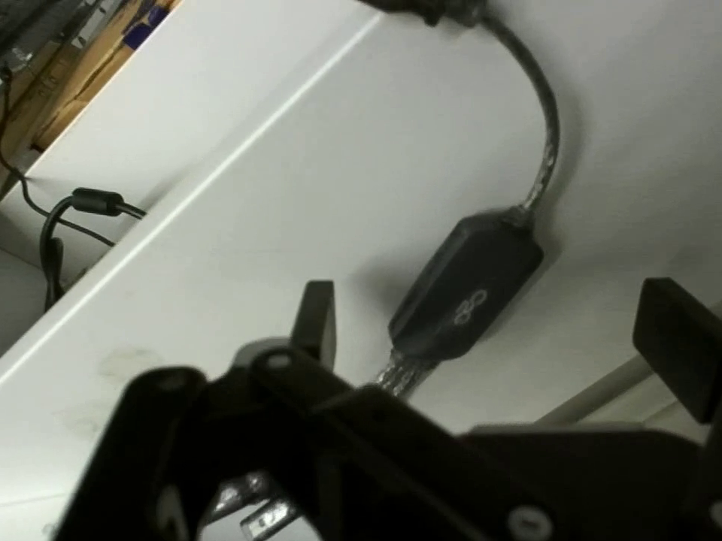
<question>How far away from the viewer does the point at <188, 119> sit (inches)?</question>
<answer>Around 19.1 inches</answer>
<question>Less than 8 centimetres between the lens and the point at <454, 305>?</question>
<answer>No</answer>
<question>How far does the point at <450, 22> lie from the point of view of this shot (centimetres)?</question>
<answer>Around 14.0 centimetres</answer>
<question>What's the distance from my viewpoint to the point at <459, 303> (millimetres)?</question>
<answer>Around 181 millimetres</answer>
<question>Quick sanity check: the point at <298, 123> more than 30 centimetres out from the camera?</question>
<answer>No</answer>
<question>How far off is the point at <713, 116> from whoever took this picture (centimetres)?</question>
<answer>Around 16.4 centimetres</answer>
